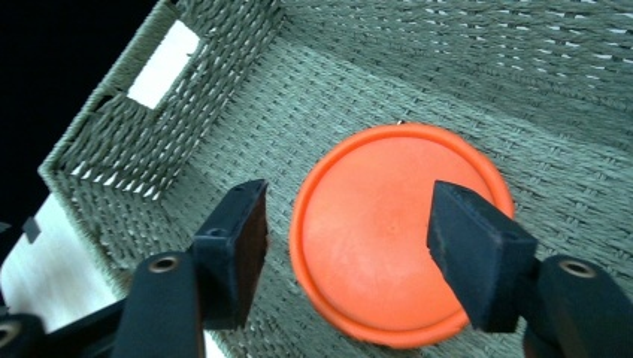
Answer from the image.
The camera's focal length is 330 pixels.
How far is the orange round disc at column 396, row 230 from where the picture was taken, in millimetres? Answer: Around 221mm.
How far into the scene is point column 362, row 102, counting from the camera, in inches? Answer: Around 11.0in.
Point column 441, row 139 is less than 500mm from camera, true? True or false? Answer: True.
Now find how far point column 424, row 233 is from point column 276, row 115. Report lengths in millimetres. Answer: Around 181mm.
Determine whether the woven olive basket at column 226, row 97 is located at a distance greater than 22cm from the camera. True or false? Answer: True.
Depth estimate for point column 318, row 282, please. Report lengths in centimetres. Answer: Around 22.7cm.
